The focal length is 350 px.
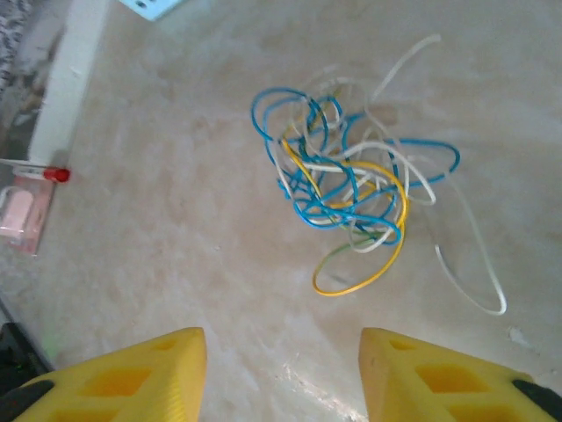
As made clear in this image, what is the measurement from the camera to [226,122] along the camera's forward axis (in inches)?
10.52

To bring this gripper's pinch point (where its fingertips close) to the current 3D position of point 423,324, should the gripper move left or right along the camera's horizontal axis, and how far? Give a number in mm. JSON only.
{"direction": "right", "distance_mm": 66}

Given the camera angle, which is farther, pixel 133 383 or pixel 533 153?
pixel 533 153

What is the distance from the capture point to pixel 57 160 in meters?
0.413

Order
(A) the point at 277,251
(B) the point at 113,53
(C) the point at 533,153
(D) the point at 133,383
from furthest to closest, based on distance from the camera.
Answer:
(B) the point at 113,53
(A) the point at 277,251
(C) the point at 533,153
(D) the point at 133,383

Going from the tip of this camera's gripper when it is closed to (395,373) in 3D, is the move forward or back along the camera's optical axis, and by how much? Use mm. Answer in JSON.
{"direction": "back", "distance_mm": 26}

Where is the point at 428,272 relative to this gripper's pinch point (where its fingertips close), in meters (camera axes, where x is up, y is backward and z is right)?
(0.008, -0.071, 0.069)

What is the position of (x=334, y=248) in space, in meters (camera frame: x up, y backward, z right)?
(-0.019, -0.194, 0.030)

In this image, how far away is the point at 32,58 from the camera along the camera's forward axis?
451 millimetres

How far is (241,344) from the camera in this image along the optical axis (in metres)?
0.216

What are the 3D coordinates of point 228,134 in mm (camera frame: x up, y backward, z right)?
(61, -263, -40)

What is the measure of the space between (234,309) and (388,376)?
0.165 m

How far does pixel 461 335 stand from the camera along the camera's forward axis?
151mm

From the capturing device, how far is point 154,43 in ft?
1.175

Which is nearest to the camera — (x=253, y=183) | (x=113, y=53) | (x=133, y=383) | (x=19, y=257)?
(x=133, y=383)

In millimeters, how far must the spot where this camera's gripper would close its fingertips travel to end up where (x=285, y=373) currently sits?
115

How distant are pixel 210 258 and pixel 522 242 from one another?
18.5 cm

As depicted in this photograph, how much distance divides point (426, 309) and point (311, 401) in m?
0.079

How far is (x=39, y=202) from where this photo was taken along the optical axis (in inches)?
16.76

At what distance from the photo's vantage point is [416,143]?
18.0 cm

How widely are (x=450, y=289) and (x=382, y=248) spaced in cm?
3.7

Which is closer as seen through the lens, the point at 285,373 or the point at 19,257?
the point at 285,373

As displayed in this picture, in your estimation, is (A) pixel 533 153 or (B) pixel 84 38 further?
(B) pixel 84 38

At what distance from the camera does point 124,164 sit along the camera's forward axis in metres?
0.341

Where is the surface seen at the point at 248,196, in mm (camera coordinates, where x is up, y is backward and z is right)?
(13, -239, -23)

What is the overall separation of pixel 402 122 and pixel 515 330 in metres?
0.112
